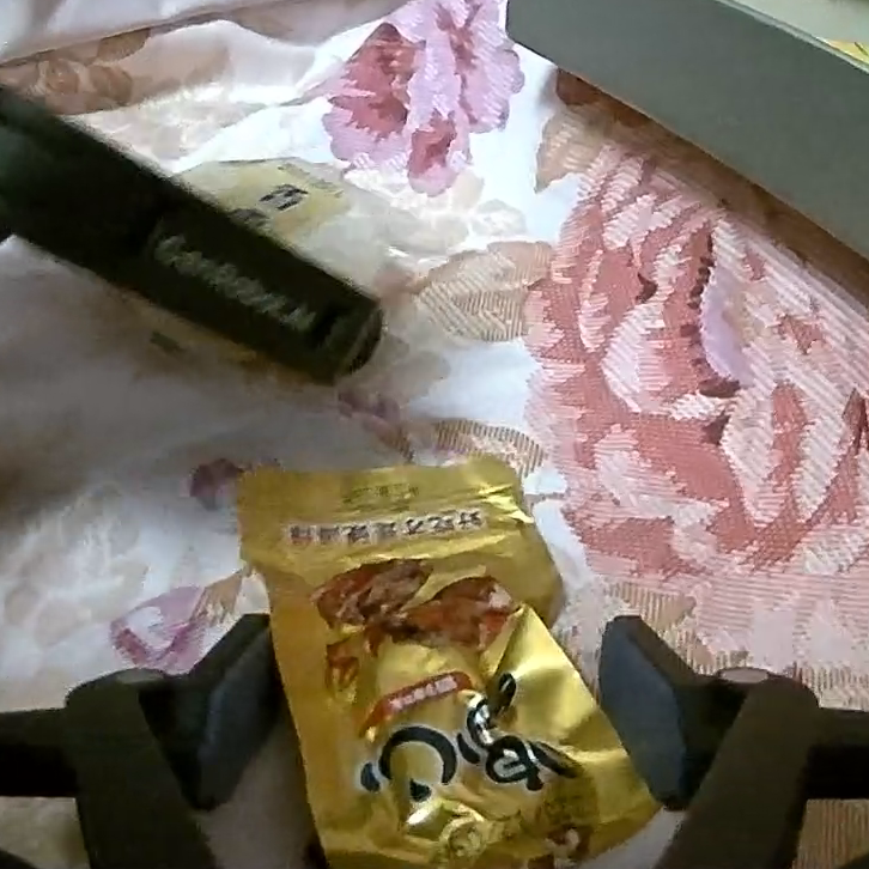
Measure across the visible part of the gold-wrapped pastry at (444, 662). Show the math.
True span ≈ 4.0 cm
Edge pixels: (288, 703), (552, 634)
Span in pixels = √((552 - 288)² + (703 - 634)²) = 273 px
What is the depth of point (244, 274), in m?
0.144
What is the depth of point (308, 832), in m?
0.115
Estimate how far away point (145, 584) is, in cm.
16.6
